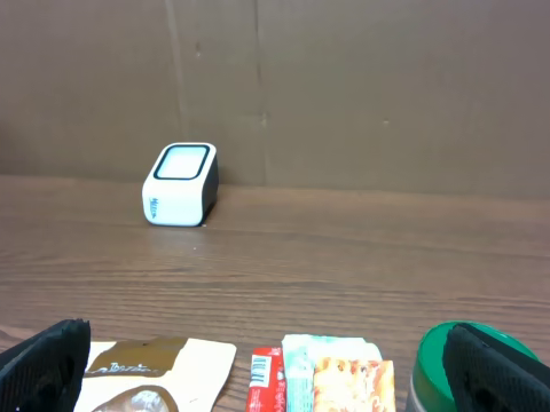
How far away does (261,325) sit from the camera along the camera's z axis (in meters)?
0.349

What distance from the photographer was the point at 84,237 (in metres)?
0.516

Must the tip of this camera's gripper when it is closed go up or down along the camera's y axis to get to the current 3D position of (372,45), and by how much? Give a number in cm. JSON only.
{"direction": "up", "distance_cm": 26.2}

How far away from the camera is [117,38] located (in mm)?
601

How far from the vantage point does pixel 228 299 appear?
0.385 meters

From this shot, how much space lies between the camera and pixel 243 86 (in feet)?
1.933

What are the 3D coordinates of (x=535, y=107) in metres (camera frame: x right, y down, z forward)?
(0.359, -0.136, 0.513)

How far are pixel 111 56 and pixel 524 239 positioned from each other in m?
0.672

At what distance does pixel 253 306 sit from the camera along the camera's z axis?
37.5 centimetres

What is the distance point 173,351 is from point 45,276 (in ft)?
0.752

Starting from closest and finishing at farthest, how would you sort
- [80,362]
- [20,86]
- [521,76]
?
[80,362] < [521,76] < [20,86]

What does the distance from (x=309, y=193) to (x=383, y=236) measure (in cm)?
16.2

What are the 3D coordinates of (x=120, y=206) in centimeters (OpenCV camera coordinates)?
(-25.2, 0.1, 60.2)

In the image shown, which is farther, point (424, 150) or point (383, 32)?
point (424, 150)

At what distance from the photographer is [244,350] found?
32.3cm

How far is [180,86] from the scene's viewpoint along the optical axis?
61.3cm

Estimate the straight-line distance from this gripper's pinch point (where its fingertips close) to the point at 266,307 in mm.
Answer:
285

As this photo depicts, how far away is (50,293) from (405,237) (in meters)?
0.426

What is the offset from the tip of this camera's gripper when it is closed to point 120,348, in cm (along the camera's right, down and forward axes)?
(-13.4, 9.1, 22.8)

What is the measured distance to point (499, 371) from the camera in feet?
0.242

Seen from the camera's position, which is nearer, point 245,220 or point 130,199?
point 245,220

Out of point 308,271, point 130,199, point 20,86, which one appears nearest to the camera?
point 308,271

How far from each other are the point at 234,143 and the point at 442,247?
1.194 feet

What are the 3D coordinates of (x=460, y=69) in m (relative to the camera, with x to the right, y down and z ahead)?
(0.255, -0.189, 0.513)

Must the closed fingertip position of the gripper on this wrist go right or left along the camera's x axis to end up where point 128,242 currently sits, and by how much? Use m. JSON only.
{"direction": "left", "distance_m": 0.195}

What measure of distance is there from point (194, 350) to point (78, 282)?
197mm
